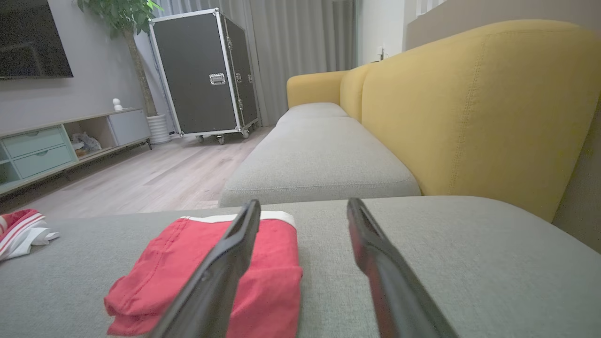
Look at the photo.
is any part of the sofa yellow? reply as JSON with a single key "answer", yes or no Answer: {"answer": "yes"}
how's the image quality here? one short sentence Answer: The room is evenly lit and mostly clear, but the gripper fingers up close are blurry.
How far off is pixel (533,142) from whoever took this picture? I need it in cm. Answer: 46.5 cm
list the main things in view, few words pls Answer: sofa, folded cloth, gripper fingers, wheeled case, potted plant, TV, low cabinet, curtains
Work out how far the black wheeled case near (202,75) is from the camera's viewpoint. I need it in cm. Answer: 232.6 cm
Which is nearest the camera out of pixel (42,261) and pixel (86,54)? Answer: Pixel (42,261)
From the camera, how far is pixel (88,131)? I need it in cm. Answer: 222.5 cm
